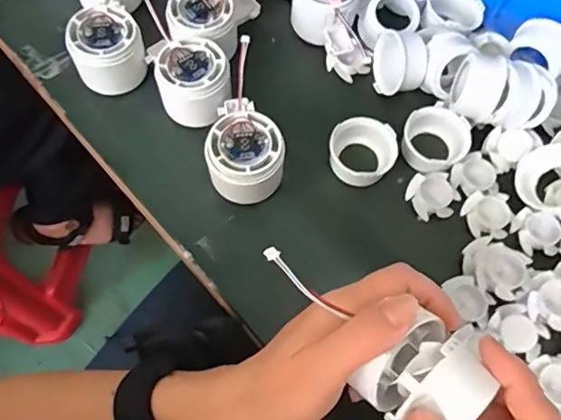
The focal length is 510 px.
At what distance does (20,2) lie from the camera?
0.50 m

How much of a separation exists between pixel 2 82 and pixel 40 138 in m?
0.08

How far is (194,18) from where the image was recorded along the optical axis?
0.42 metres

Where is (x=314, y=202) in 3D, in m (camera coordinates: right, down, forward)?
(0.028, -0.006, 0.423)

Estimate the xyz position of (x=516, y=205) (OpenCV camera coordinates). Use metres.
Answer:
(0.191, -0.004, 0.414)

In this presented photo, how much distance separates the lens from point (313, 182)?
16.81 inches

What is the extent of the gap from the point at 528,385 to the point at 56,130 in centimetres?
60.9

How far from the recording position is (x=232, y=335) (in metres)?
0.32

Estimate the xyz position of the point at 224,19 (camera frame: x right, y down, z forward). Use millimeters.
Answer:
(-46, -159, 426)

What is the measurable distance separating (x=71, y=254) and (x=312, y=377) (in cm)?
83.5

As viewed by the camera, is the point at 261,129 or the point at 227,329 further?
the point at 261,129

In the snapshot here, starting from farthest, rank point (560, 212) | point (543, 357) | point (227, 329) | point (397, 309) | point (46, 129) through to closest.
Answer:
1. point (46, 129)
2. point (560, 212)
3. point (543, 357)
4. point (227, 329)
5. point (397, 309)

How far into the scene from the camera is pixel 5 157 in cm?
63.7

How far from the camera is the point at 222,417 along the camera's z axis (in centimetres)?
26.2

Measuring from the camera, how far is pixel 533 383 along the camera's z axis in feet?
0.74

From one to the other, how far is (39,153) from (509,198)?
0.56 metres

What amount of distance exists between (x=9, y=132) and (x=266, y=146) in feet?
1.32

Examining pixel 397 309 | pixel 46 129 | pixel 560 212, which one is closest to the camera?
pixel 397 309

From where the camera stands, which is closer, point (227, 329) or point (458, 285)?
point (227, 329)

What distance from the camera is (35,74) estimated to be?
44.9 cm

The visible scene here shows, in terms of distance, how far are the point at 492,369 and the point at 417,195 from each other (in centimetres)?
20.2

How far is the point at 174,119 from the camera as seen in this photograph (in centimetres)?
42.4
